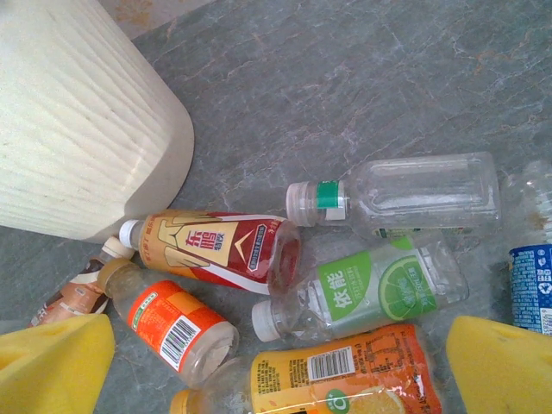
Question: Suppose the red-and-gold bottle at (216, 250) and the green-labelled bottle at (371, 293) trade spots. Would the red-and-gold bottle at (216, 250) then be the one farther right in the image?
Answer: yes

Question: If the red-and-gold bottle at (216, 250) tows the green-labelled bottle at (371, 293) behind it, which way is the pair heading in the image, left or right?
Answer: left

